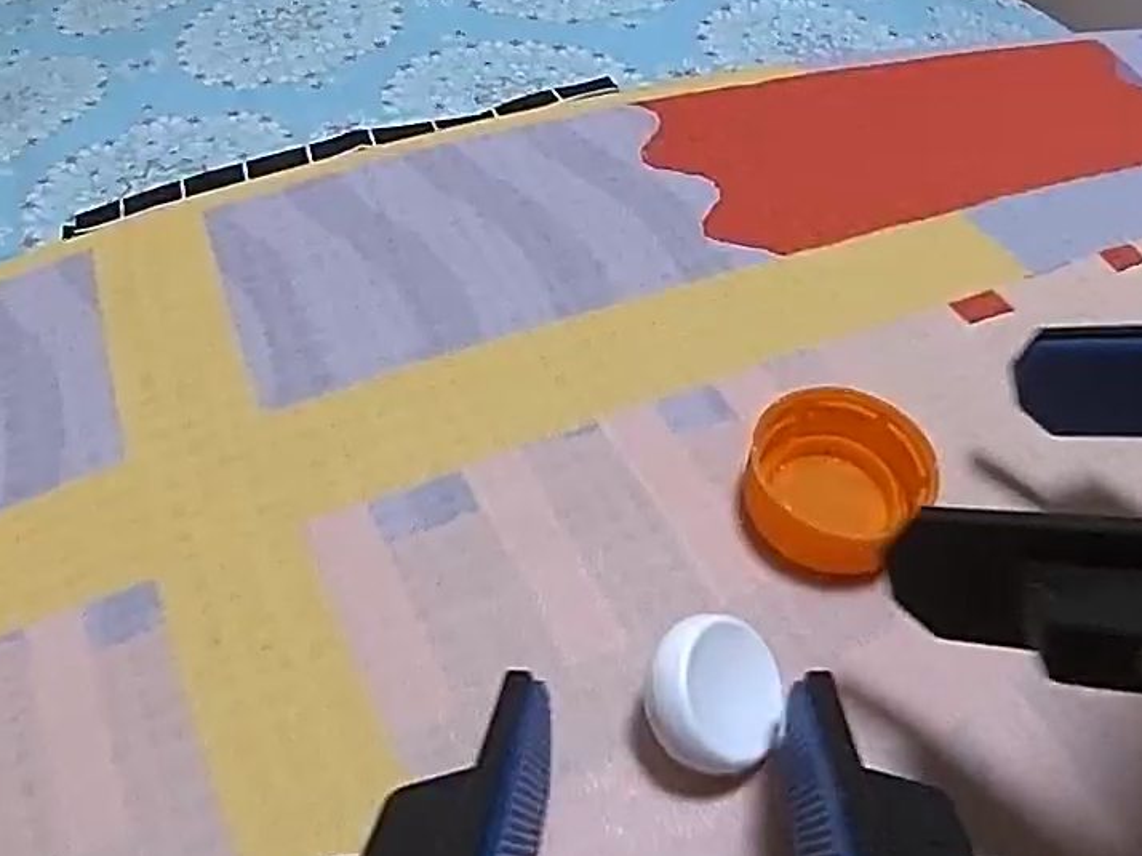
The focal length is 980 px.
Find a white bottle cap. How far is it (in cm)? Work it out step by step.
Position in the image: (715, 684)
Edge pixels: (697, 770), (735, 618)
Size in the image = sqrt((735 - 697)^2 + (770 - 618)^2) = 157 px
Physical size ≈ 2.1 cm
Depth = focal length * physical size / size in the image = 980 * 2.1 / 157 = 13.1 cm
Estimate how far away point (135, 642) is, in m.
0.130
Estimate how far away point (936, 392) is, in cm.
17.9
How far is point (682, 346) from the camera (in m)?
0.180
